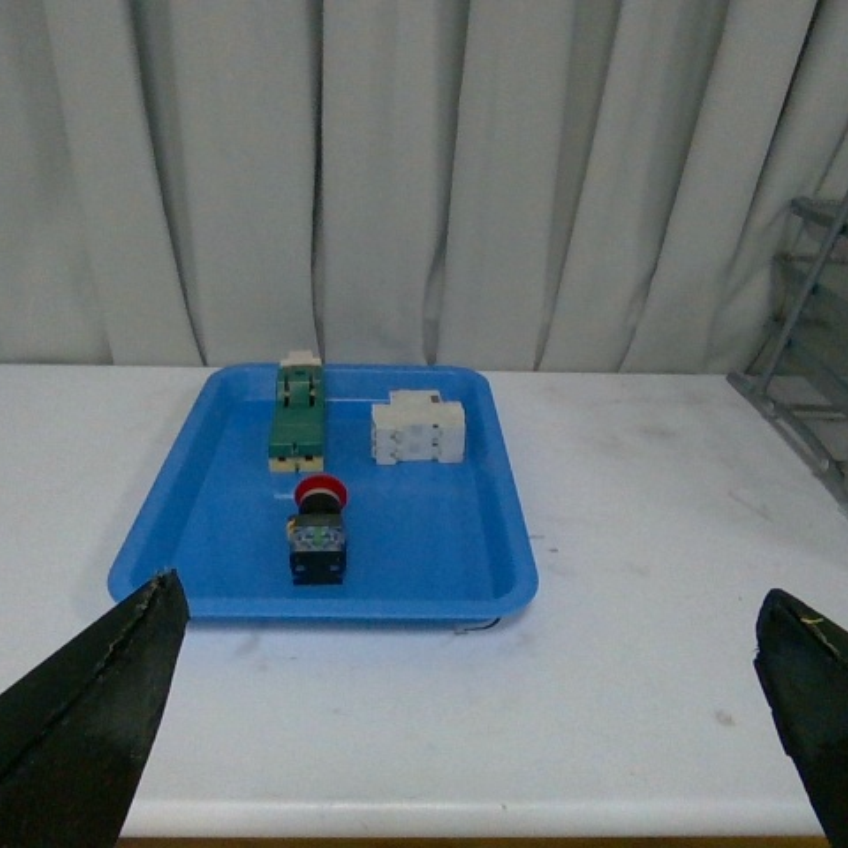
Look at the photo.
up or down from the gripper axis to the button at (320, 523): down
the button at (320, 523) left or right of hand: left
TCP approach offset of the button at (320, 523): 0.292 m
